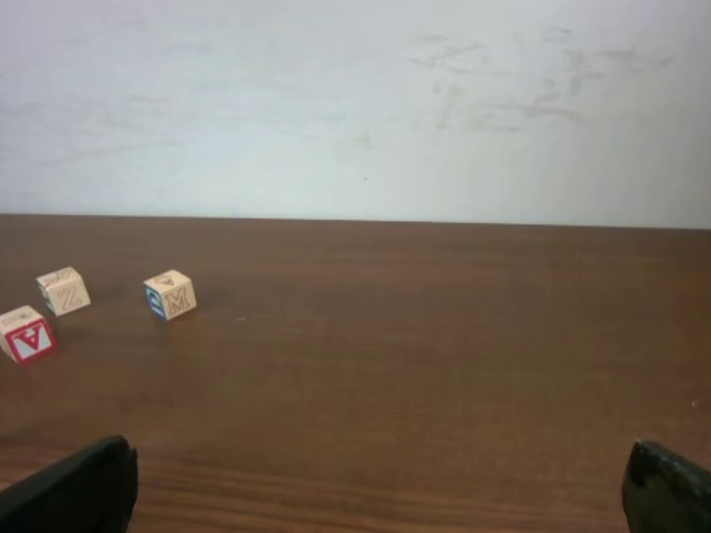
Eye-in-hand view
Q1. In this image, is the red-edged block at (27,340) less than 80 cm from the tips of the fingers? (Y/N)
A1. Y

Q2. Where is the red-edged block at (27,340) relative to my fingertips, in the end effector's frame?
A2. left 27.9 cm, then down 13.8 cm, then forward 26.6 cm

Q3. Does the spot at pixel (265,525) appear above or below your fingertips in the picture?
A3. below

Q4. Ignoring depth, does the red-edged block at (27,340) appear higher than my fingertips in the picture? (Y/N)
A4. Y

